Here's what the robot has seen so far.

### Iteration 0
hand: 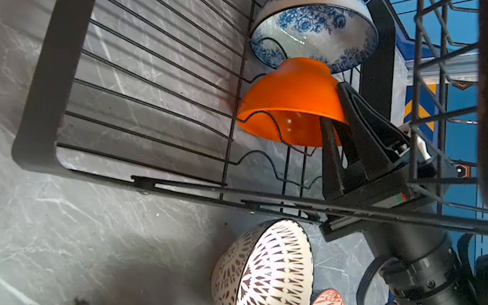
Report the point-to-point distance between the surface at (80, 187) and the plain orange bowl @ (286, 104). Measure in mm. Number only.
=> 148
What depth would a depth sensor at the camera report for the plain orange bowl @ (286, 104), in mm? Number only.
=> 278

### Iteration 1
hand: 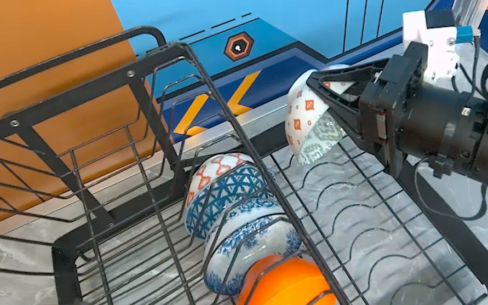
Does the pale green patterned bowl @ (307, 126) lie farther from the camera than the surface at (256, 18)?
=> no
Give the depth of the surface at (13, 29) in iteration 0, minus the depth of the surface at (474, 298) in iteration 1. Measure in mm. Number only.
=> -174
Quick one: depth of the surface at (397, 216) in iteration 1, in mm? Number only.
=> 453
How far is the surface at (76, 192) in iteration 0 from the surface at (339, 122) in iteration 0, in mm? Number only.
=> 194
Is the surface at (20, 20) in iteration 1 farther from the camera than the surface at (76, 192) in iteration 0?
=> yes
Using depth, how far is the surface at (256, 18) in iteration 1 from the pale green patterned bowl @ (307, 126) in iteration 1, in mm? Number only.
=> 227
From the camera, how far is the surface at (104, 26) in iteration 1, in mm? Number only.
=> 436
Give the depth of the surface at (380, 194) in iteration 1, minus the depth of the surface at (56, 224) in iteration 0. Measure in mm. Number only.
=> 230
